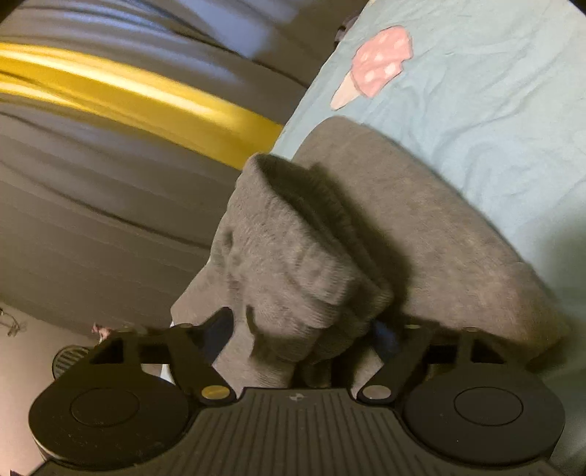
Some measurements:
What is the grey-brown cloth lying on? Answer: It is lying on a pale blue fabric surface.
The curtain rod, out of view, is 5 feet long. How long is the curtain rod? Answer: 5 feet
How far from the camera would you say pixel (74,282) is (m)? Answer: It's roughly 1.320 meters from the lens.
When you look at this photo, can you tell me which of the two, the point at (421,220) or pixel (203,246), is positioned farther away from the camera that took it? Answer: I think pixel (203,246).
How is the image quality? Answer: The picture is a bit soft and grainy, with fairly dim lighting.
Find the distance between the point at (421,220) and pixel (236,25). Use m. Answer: About 1.195 meters, straight-line.
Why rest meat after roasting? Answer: Resting lets the juices settle so the meat stays moist when it is cut.
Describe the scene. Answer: A bunched grey-brown cloth lies on a pale blue fabric surface with a pinkish printed patch. Black rounded gripper parts show along the bottom edge. A yellow band and darker grey-brown areas are visible at the upper left.
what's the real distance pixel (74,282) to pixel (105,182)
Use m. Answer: Just about 0.789 meters.
